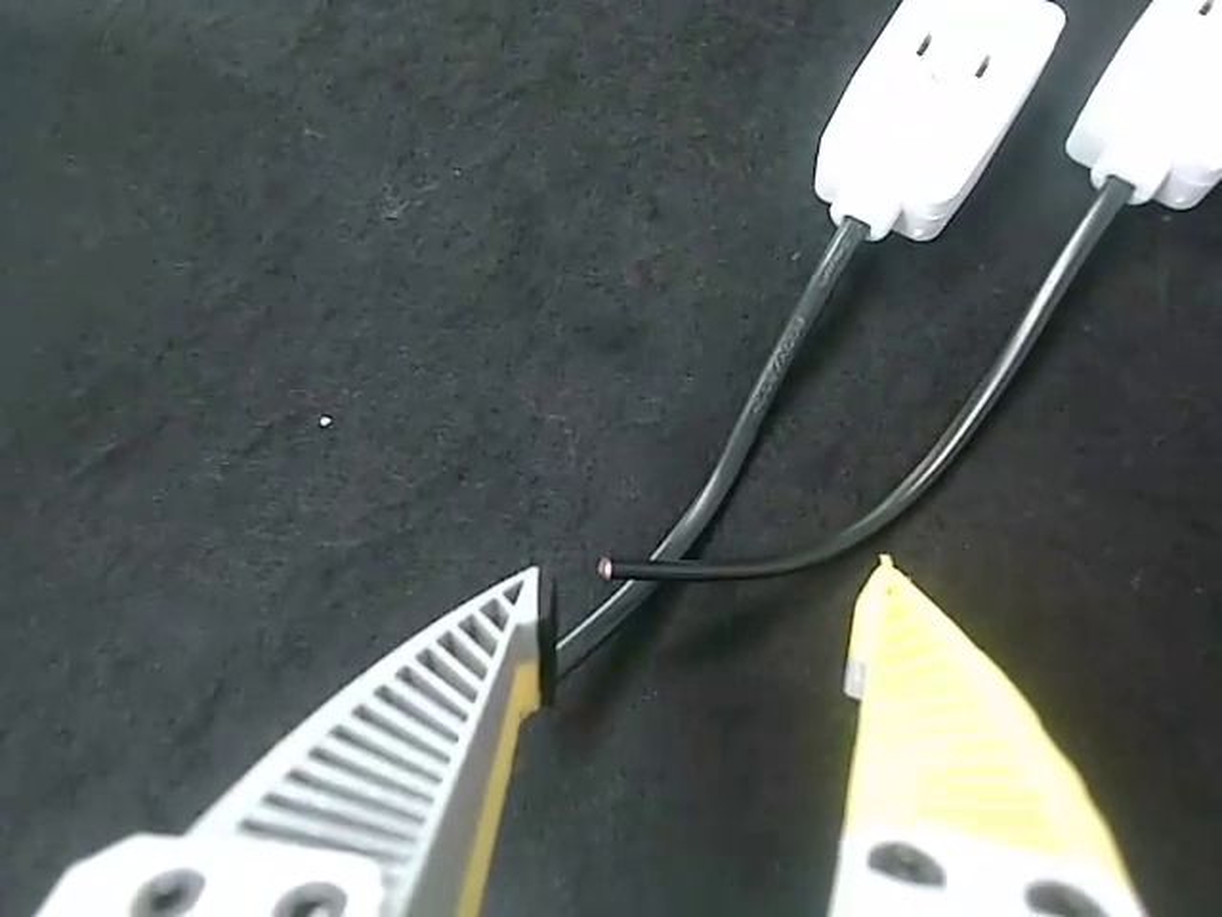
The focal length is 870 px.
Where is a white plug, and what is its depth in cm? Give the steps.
Position in the image: (927, 109)
Endpoints: (863, 63), (997, 145)
Size in pixels = √((997 − 863)² + (145 − 63)²) = 157 px
Physical size ≈ 3.0 cm
Depth = focal length × physical size ÷ size in pixels = 870 × 3.0 ÷ 157 = 16.6 cm
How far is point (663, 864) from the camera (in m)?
0.149
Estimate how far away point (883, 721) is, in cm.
9.6
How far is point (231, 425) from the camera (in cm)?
18.4
